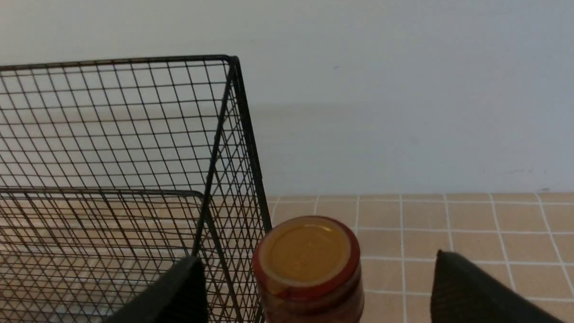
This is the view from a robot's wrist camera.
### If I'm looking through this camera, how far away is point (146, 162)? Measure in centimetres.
~55.4 cm

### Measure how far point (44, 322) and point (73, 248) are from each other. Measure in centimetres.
~10.5 cm

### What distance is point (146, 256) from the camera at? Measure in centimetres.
~50.4 cm

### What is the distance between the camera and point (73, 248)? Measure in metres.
~0.534 m

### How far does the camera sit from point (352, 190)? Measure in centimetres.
~56.0 cm

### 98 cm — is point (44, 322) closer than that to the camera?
yes

